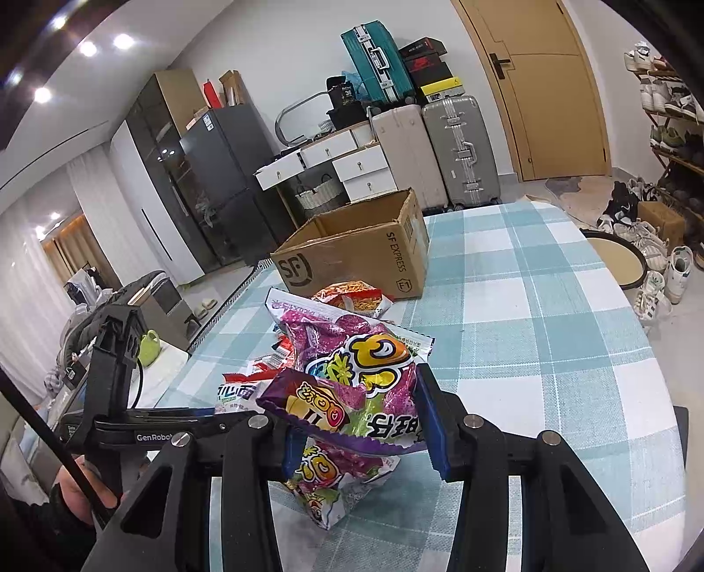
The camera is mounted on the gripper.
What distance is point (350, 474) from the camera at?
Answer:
About 15.6 cm.
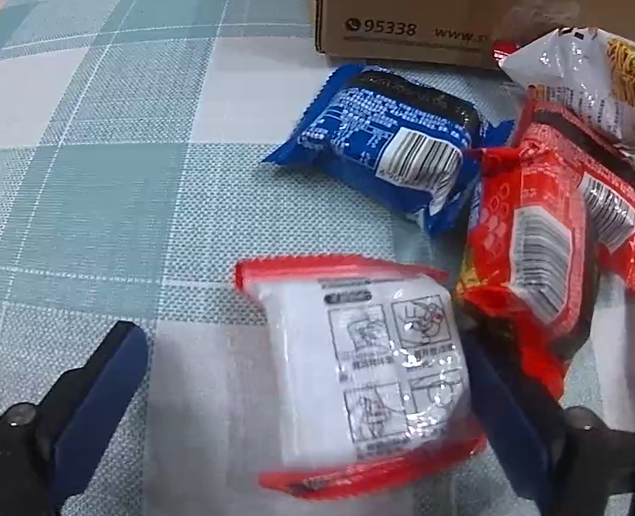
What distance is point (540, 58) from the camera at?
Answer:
About 16.6 cm.
